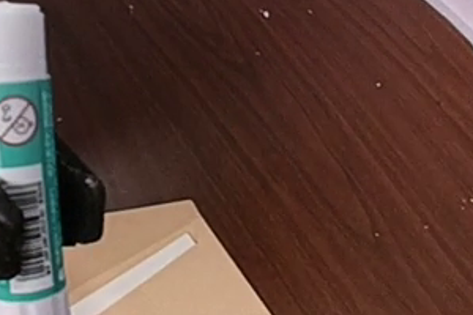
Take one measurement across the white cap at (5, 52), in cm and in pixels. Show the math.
Real size: about 1.6 cm
Opposite edges: (5, 2), (5, 81)
Apparent size = 81 - 2 = 79 px
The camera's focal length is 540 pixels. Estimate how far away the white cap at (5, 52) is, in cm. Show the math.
Depth = focal length * real size / apparent size = 540 * 1.6 / 79 = 10.9 cm
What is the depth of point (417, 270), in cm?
38.8
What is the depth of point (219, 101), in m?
0.489
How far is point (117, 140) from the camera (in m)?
0.469
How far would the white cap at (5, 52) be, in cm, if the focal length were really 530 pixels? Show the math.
Depth = focal length * real size / apparent size = 530 * 1.6 / 79 = 10.7 cm
